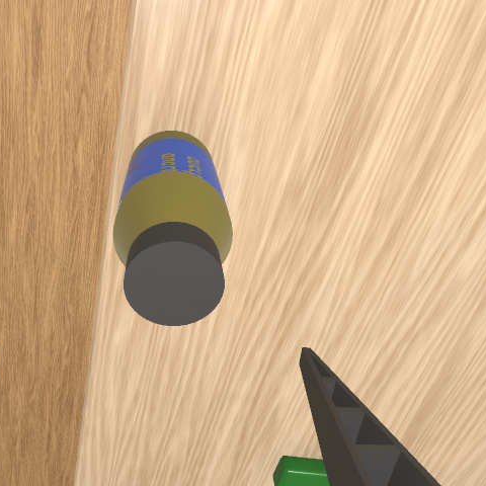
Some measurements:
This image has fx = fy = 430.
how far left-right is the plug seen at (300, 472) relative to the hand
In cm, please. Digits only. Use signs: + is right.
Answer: 9.6
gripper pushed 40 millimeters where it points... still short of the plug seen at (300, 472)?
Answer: Yes
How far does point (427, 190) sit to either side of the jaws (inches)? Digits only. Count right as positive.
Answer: 5.5
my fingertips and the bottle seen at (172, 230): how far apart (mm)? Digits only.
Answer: 39
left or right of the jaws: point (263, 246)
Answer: right
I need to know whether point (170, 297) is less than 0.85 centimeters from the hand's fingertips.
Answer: No
